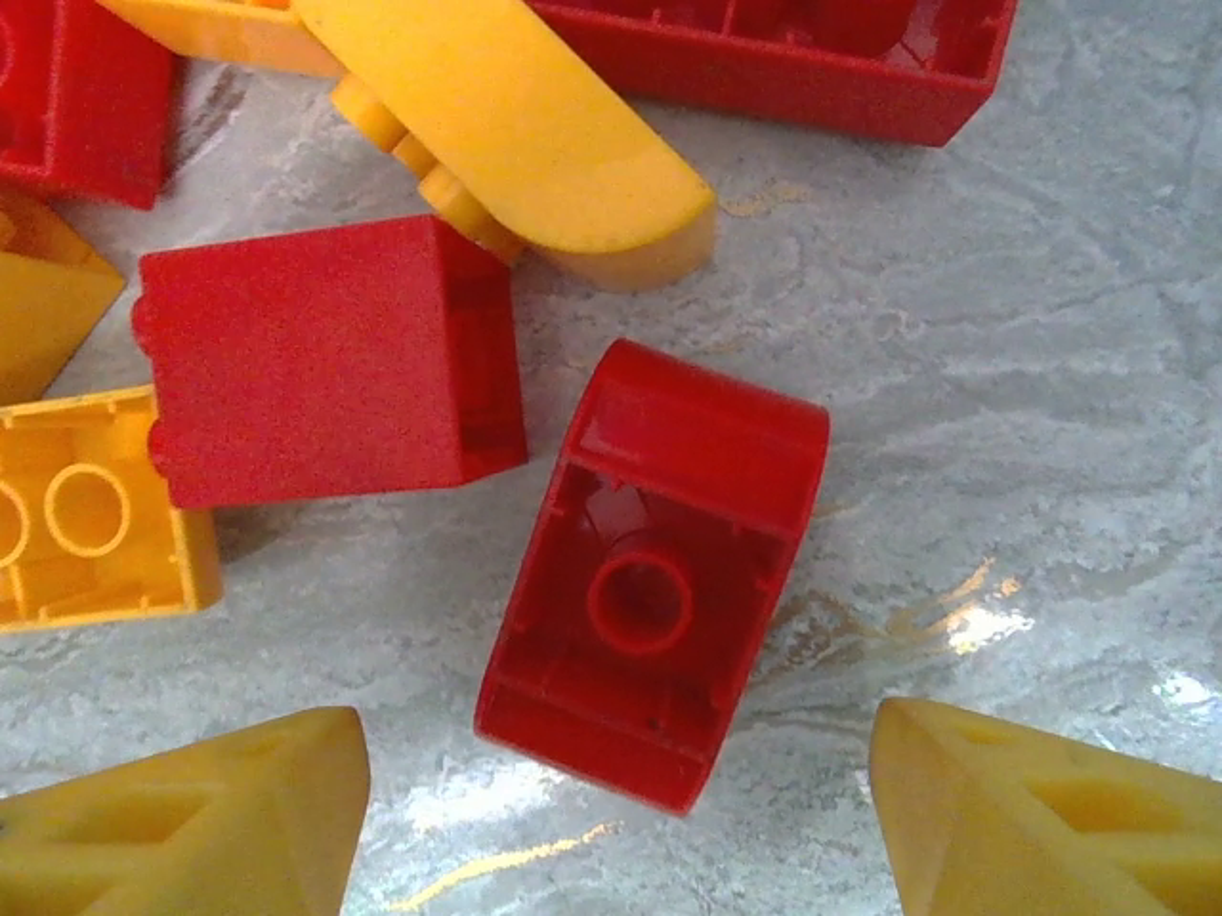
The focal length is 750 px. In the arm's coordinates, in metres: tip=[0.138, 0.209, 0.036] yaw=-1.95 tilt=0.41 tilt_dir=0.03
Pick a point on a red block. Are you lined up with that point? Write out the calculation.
Red block: at (327, 352)
Where the gripper would land: (631, 715)
Error right in the image ~ -0.032 m
Error up in the image ~ 0.049 m
Image right, in the arm's axes = (cos(yaw), sin(yaw)) = (cos(-1.95), sin(-1.95)) = (-0.370, -0.929)
Image up, in the arm's axes = (-sin(yaw), cos(yaw)) = (0.929, -0.370)
Move = error right * image right + error up * image up = -0.032 * (-0.370, -0.929) + 0.049 * (0.929, -0.370) = (0.057, 0.012) m
New position = tip + move = (0.138, 0.209) + (0.057, 0.012) = (0.195, 0.221) m
Distance to move = sqrt(0.057**2 + 0.012**2) = 0.058 m
Lined up (within 0.02 m)? 0.058 >= 0.02, so no
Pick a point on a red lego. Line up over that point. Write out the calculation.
Red lego: at (652, 573)
Where the gripper would land: (631, 715)
Error right in the image ~ 0.002 m
Error up in the image ~ 0.018 m
Image right, in the arm's axes = (cos(yaw), sin(yaw)) = (cos(-1.95), sin(-1.95)) = (-0.370, -0.929)
Image up, in the arm's axes = (-sin(yaw), cos(yaw)) = (0.929, -0.370)
Move = error right * image right + error up * image up = 0.002 * (-0.370, -0.929) + 0.018 * (0.929, -0.370) = (0.016, -0.009) m
New position = tip + move = (0.138, 0.209) + (0.016, -0.009) = (0.154, 0.200) m
Distance to move = sqrt(0.016**2 + (-0.009)**2) = 0.018 m
Lined up to begin with (within 0.02 m)? 0.018 < 0.02, so yes
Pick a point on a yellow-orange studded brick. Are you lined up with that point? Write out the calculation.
Yellow-orange studded brick: at (86, 514)
Where the gripper would land: (631, 715)
Error right in the image ~ -0.078 m
Error up in the image ~ 0.028 m
Image right, in the arm's axes = (cos(yaw), sin(yaw)) = (cos(-1.95), sin(-1.95)) = (-0.370, -0.929)
Image up, in the arm's axes = (-sin(yaw), cos(yaw)) = (0.929, -0.370)
Move = error right * image right + error up * image up = -0.078 * (-0.370, -0.929) + 0.028 * (0.929, -0.370) = (0.055, 0.062) m
New position = tip + move = (0.138, 0.209) + (0.055, 0.062) = (0.193, 0.271) m
Distance to move = sqrt(0.055**2 + 0.062**2) = 0.083 m
Lined up (within 0.02 m)? 0.083 >= 0.02, so no
